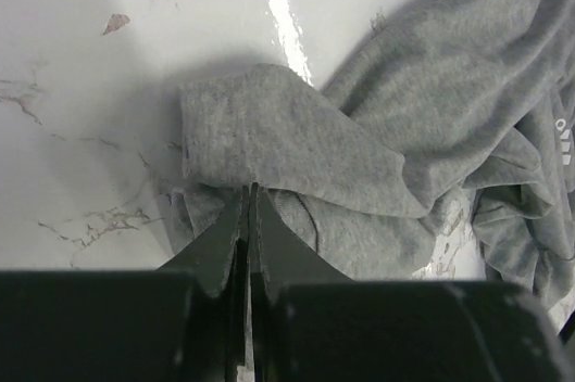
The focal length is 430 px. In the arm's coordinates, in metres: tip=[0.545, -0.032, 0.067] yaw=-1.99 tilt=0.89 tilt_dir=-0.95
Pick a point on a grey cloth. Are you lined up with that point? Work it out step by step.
Grey cloth: pixel (289, 141)
Spot straight below the gripper: (214, 181)
Offset right in the picture ≈ 0.034 m
Offset up in the picture ≈ 0.015 m
Picture right, in the arm's axes = (cos(yaw), sin(yaw)) = (cos(-1.99), sin(-1.99)) = (-0.407, -0.913)
Picture up, in the arm's axes = (-sin(yaw), cos(yaw)) = (0.913, -0.407)
Move = offset right × picture right + offset up × picture up = 0.034 × (-0.407, -0.913) + 0.015 × (0.913, -0.407) = (0.000, -0.037) m
Target = tip + move = (0.545, -0.032) + (0.000, -0.037) = (0.545, -0.069) m
Distance to move = √(0.000² + (-0.037)²) = 0.037 m
Lined up (within 0.02 m)? 0.037 ≥ 0.02, so no
